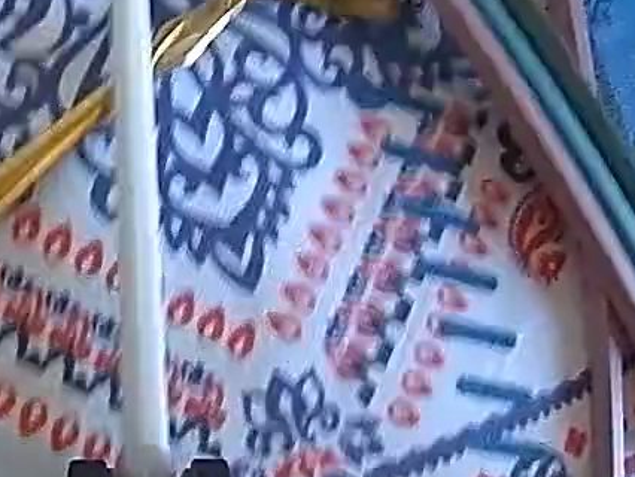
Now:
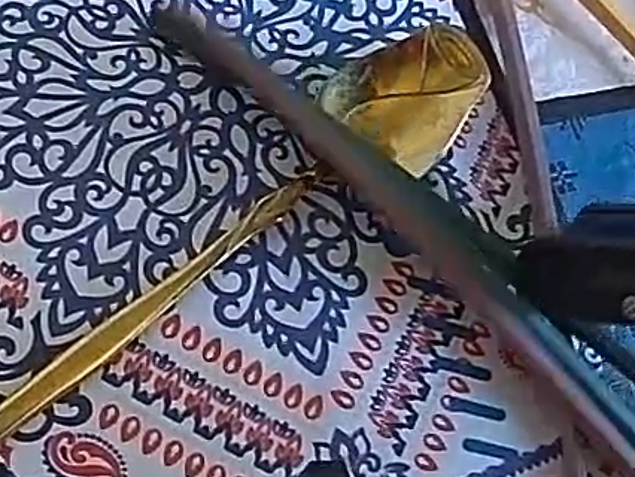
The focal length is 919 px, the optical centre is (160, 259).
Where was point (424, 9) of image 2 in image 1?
out of view
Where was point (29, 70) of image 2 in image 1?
out of view
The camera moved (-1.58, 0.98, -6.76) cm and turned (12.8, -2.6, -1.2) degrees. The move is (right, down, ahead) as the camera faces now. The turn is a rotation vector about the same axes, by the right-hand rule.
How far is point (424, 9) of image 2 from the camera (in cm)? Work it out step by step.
Match in image 1: out of view, so can't triangulate
Depth by eye ~ 23.8 cm
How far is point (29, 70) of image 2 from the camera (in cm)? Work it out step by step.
Match in image 1: out of view, so can't triangulate
Depth by eye ~ 21.5 cm
